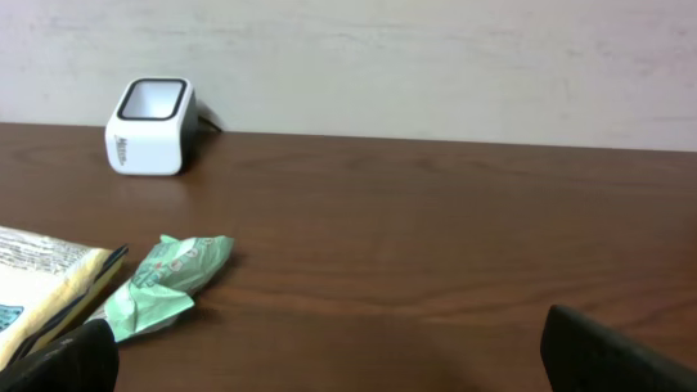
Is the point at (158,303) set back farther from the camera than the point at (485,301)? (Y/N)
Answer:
N
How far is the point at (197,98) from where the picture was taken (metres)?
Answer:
0.571
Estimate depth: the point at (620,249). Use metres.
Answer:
0.402
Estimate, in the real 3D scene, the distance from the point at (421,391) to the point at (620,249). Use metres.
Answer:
0.259
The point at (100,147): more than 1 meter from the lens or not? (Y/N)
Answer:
N
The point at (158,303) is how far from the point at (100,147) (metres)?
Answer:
0.361
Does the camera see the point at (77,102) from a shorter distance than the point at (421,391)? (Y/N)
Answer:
N
